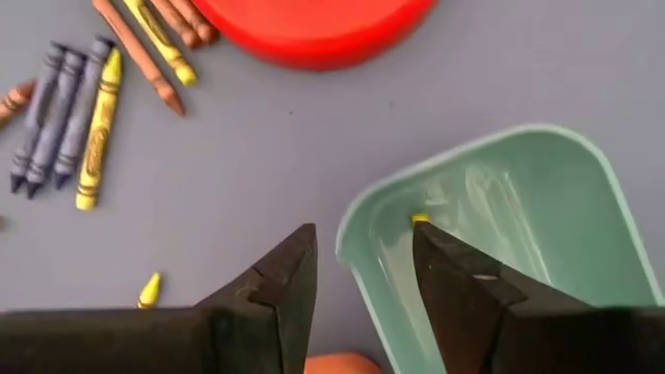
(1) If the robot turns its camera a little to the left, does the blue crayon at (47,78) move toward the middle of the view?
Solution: Yes.
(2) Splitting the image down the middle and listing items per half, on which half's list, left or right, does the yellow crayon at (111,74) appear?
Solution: Left.
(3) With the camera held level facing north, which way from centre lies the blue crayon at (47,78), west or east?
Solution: West.
